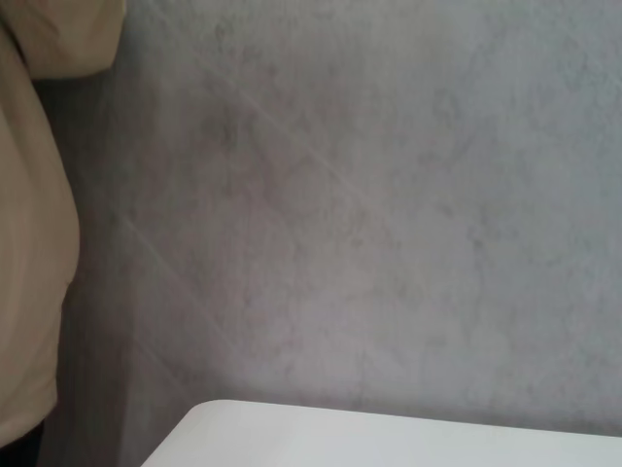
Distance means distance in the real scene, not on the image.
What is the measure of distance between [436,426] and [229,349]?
8.21 inches

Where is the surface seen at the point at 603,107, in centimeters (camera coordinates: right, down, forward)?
(23.7, -10.2, 47.5)

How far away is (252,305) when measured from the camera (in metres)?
0.572

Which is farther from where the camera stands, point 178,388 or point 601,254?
point 178,388

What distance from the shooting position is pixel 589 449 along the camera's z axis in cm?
45.6

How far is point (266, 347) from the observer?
574 mm

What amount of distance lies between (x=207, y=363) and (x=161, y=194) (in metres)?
0.174

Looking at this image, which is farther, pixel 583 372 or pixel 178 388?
pixel 178 388

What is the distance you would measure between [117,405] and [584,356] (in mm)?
454

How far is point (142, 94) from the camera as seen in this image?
0.571 meters

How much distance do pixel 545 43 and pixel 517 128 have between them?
7.0 centimetres

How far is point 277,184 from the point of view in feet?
1.801

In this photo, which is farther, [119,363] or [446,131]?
[119,363]

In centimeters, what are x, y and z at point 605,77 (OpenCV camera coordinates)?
(23.8, -12.5, 47.2)

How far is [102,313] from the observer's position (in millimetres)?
614

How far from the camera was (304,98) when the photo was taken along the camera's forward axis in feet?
1.745

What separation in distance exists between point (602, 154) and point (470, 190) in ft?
0.341

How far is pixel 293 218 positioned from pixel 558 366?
0.264 metres

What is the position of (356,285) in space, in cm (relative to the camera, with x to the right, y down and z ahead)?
(4.8, 4.5, 54.4)

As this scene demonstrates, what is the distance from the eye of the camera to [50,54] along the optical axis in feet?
1.611

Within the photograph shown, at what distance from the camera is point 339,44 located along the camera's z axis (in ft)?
1.701
